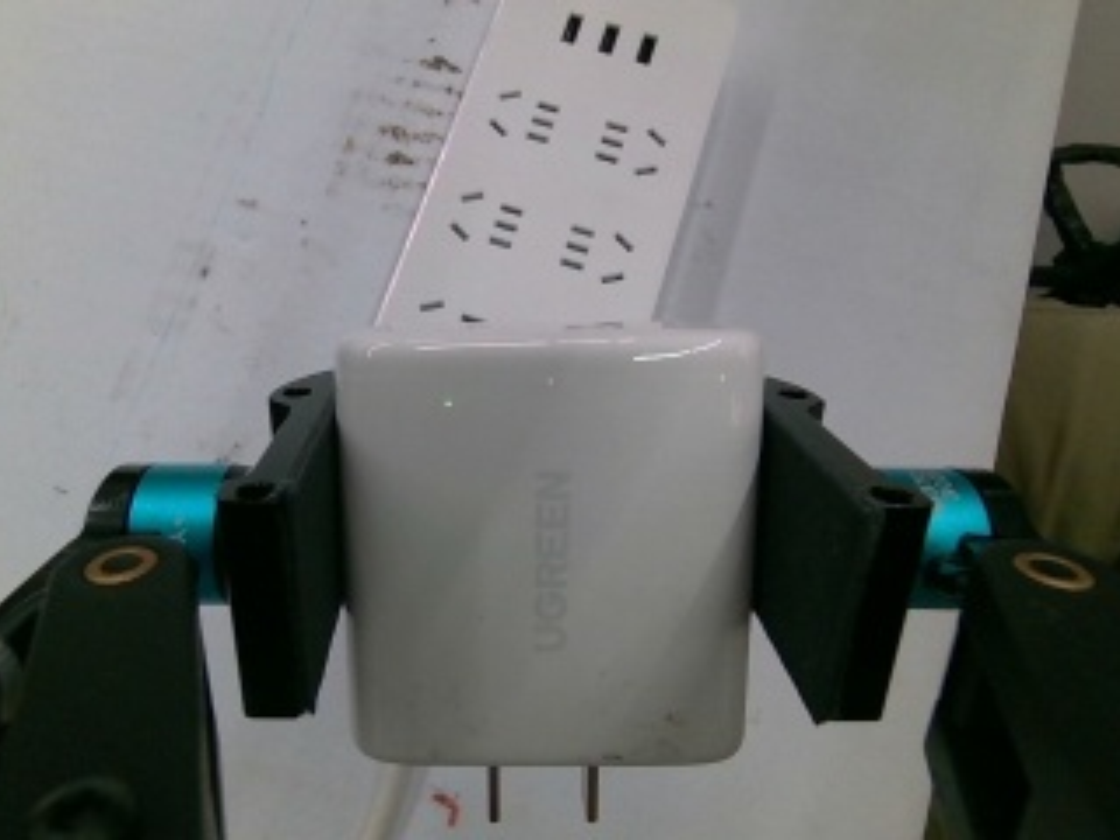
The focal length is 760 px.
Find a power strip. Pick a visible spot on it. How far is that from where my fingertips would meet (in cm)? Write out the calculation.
Where the fingertips would meet: at (534, 470), depth ≈ 11.4 cm
Power strip: at (558, 190), depth ≈ 26.0 cm
Forward = object depth - fingertip depth = 26.0 - 11.4 = 14.6 cm
Right of the fingertips ≈ 2.1 cm
Down from the fingertips ≈ -8.6 cm
Straight-line distance = sqrt(forward^2 + right^2 + down^2) = sqrt(14.6^2 + 2.1^2 + (-8.6)^2) = 17.1 cm
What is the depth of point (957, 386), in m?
0.272
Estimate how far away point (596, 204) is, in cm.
25.9
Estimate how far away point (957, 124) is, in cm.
29.6
